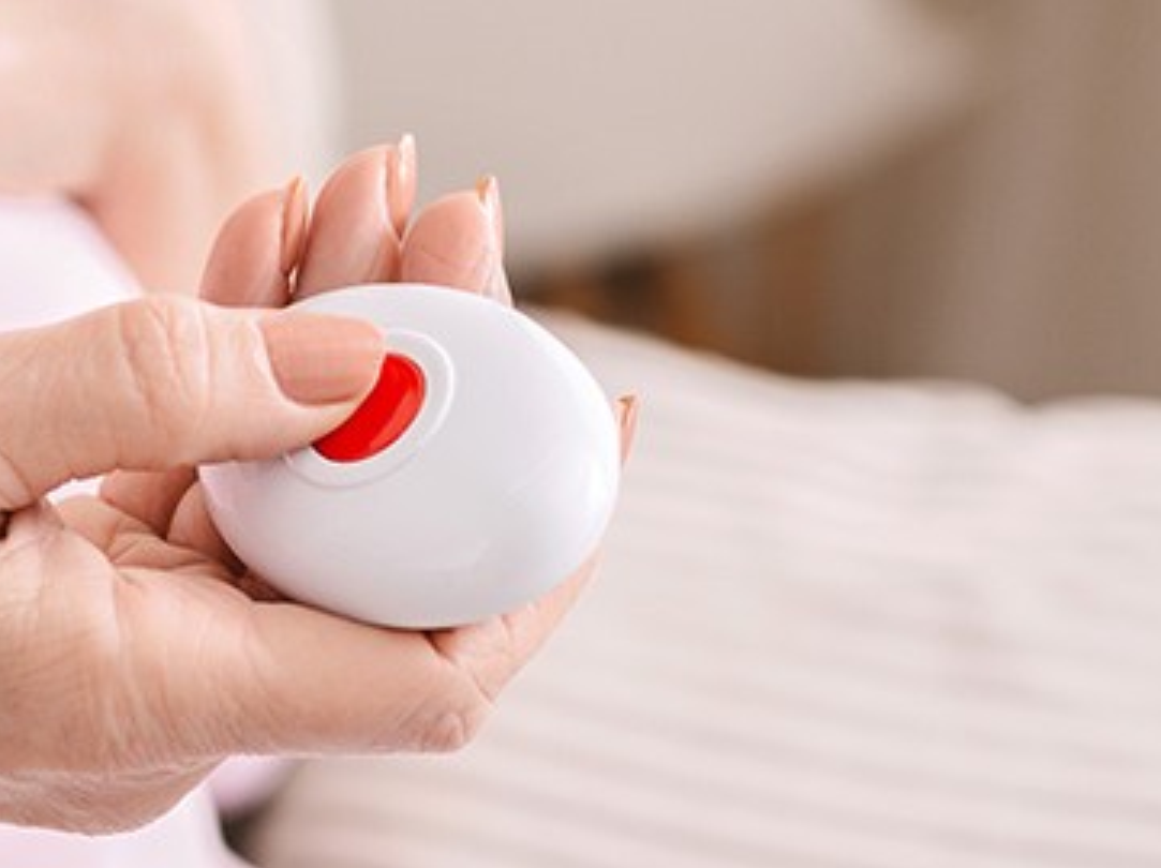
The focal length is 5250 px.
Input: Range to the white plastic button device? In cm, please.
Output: The distance from the camera to the white plastic button device is 73.2 centimetres.
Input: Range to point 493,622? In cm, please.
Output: The distance from the camera to point 493,622 is 74.7 centimetres.
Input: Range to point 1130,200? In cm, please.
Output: The distance from the camera to point 1130,200 is 224.5 centimetres.
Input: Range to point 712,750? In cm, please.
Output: The distance from the camera to point 712,750 is 116.8 centimetres.
